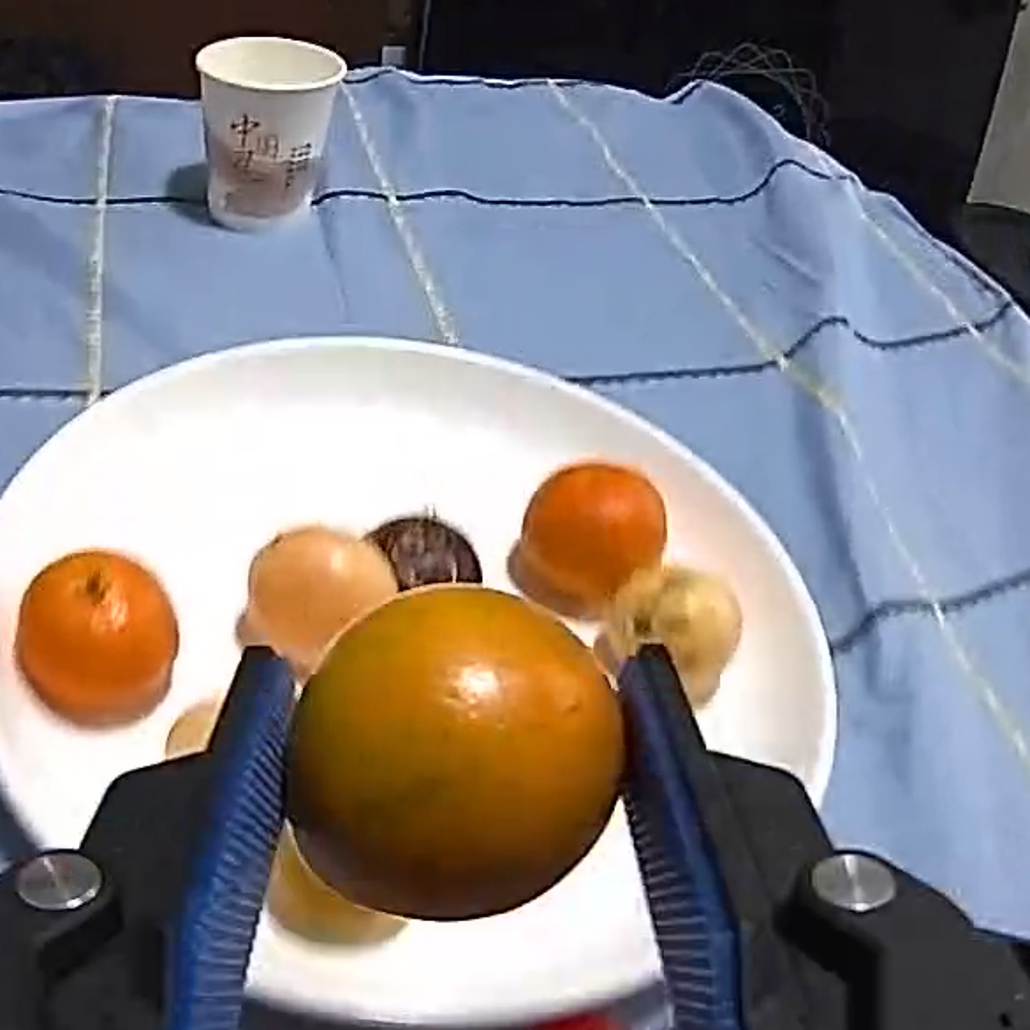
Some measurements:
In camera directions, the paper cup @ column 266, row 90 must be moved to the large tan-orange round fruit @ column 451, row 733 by 8.5 centimetres to the right, 18.2 centimetres down and 37.9 centimetres back.
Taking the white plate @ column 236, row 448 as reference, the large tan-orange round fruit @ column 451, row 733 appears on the right side in the photo.
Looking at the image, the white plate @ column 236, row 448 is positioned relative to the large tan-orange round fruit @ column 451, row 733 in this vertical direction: up.
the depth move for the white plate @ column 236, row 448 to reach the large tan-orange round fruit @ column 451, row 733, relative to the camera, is closer
